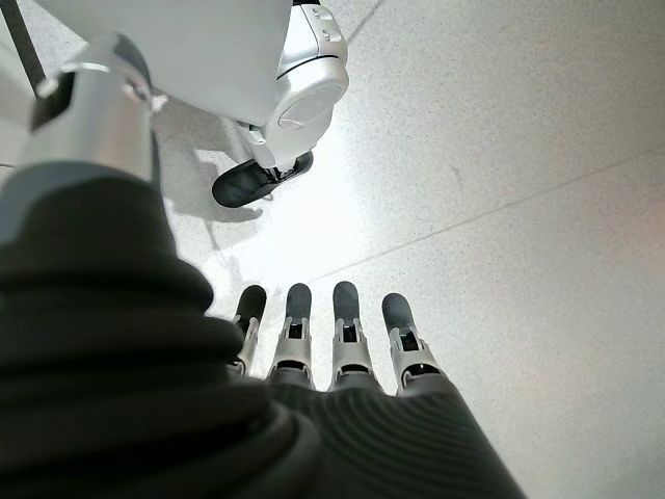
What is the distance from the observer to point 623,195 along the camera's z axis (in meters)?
0.701

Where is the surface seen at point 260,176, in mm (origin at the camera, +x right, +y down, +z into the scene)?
(-83, -90, 539)

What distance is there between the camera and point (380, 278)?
62.2 centimetres

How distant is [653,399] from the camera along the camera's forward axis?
2.421 ft

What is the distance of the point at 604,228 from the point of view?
0.696 meters

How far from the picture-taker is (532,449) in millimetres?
687

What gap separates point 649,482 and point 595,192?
27.15 inches

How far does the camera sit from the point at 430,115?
621mm

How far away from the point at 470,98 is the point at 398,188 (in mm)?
221

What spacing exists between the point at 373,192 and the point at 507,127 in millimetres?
299

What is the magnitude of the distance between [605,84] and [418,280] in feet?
1.835

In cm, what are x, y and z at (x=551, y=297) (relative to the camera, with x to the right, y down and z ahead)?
(49.5, 13.9, 68.3)

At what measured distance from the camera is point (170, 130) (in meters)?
0.558

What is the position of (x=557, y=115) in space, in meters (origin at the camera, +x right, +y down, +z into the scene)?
(0.494, -0.228, 0.665)

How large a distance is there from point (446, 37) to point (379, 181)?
292 mm

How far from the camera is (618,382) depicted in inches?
28.35

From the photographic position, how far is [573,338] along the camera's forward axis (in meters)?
0.696

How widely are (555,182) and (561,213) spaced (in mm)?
65
